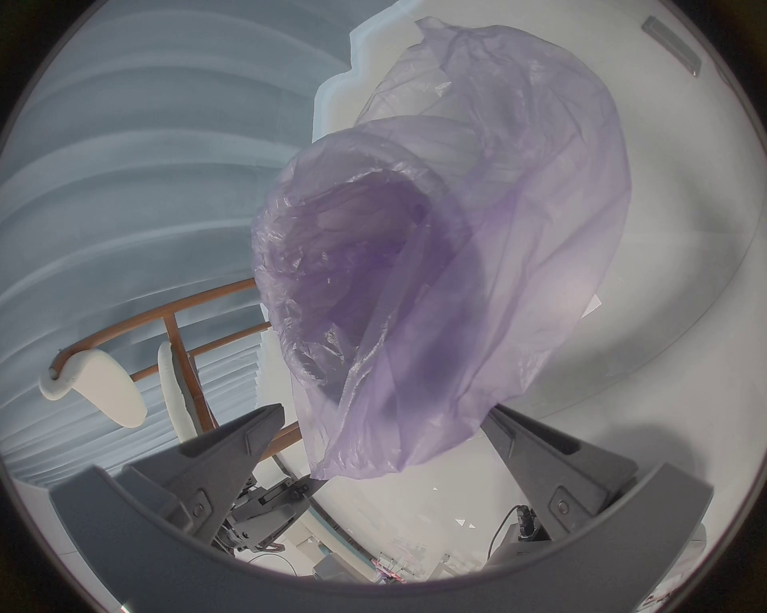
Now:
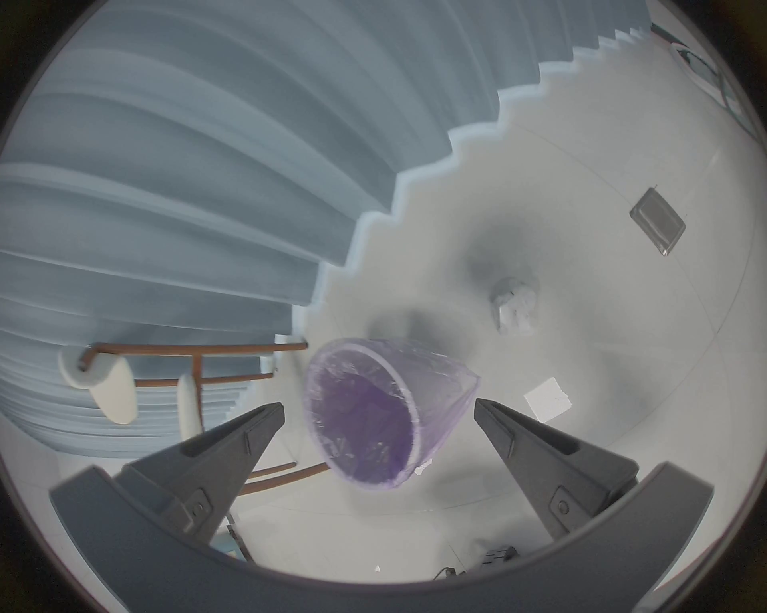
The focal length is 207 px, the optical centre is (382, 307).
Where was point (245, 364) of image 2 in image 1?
[245, 320]
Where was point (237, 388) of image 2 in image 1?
[250, 348]
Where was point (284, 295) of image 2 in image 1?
[245, 213]
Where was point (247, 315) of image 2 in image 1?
[219, 255]
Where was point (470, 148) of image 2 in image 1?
out of view
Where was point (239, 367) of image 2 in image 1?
[239, 324]
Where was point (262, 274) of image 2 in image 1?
[214, 195]
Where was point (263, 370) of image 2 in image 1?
[267, 321]
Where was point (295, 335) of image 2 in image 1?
hidden
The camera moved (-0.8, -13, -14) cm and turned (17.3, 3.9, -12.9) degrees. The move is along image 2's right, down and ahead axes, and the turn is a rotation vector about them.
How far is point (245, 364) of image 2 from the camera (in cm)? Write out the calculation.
In image 1: (245, 320)
Lens distortion: too large to triangulate
Depth ≈ 85.0 cm
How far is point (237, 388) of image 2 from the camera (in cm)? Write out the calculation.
In image 1: (250, 348)
Lens distortion: too large to triangulate
Depth ≈ 100.4 cm
